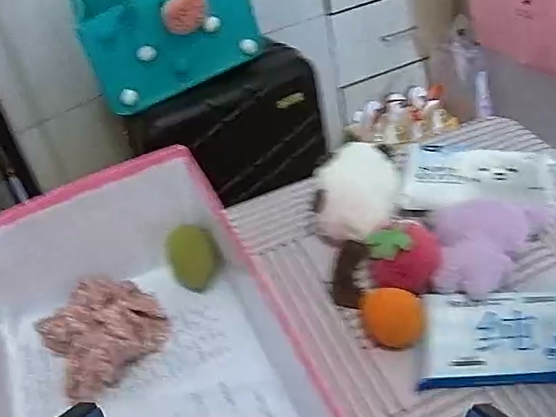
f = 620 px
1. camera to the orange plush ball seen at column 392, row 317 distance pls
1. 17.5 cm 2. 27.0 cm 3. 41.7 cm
3
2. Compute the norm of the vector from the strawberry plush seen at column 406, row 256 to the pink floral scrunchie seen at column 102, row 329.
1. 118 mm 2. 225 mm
2
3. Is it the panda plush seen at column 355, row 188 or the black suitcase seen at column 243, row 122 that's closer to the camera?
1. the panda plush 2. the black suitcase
1
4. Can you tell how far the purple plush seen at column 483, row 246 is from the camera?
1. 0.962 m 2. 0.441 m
2
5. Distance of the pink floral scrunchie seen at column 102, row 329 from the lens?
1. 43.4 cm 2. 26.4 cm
1
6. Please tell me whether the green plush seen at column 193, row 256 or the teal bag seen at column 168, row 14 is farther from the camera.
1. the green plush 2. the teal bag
2
